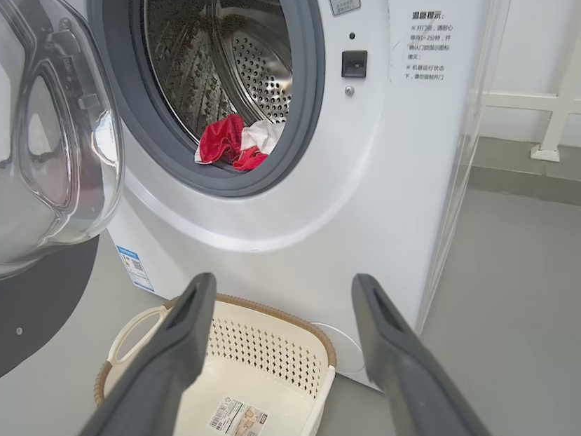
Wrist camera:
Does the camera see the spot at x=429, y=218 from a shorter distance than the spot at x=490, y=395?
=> Yes.
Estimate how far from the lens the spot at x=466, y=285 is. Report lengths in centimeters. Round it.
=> Roughly 71 cm.
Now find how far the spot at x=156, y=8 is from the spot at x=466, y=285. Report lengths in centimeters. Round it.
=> Roughly 74 cm.
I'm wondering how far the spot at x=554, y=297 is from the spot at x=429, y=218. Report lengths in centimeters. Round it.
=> Roughly 52 cm.
